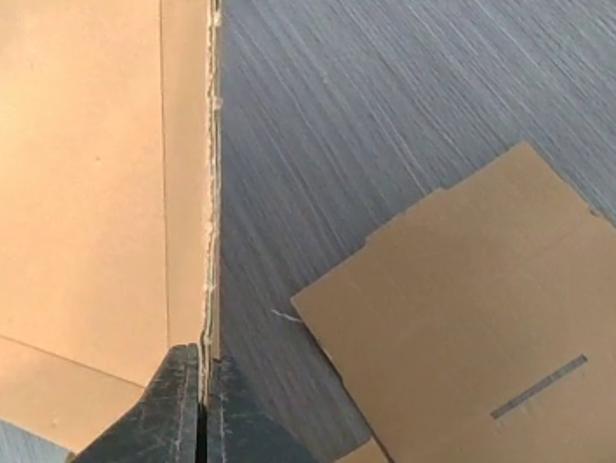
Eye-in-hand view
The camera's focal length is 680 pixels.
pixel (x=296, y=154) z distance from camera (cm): 49
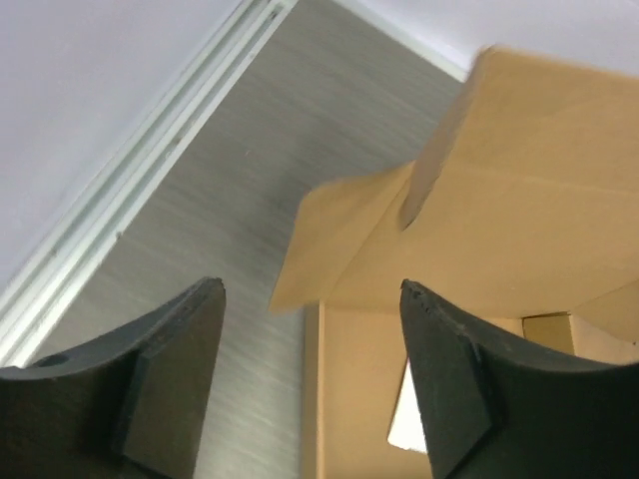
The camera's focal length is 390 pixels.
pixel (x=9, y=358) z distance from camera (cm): 33
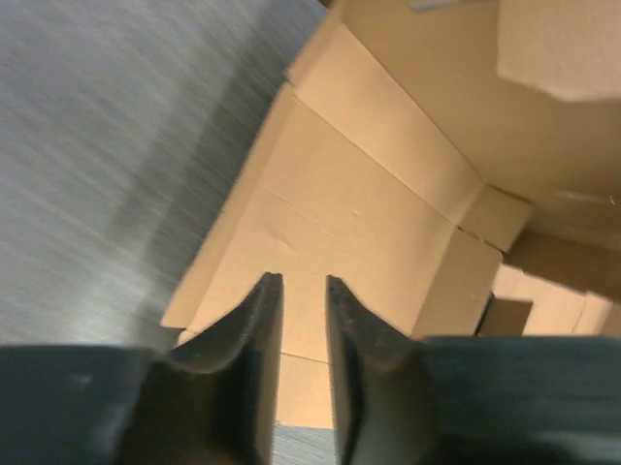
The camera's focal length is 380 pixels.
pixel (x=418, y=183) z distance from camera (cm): 38
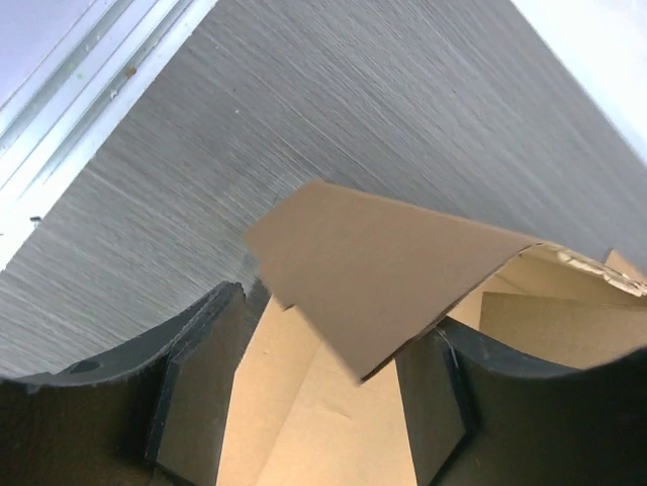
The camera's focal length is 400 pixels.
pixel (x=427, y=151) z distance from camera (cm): 34
